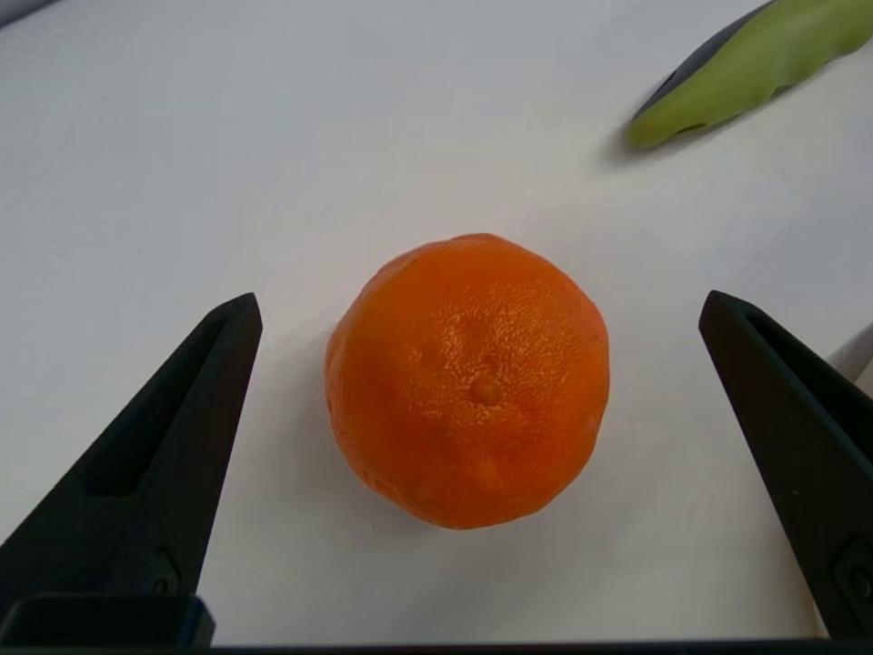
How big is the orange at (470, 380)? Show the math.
True size: about 6.6 cm
Endpoints: (388, 497), (552, 266)
Apparent size = sqrt((552 - 388)^2 + (497 - 266)^2) = 283 px
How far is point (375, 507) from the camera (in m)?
0.19
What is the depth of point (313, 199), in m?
0.20
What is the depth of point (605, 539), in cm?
20.1
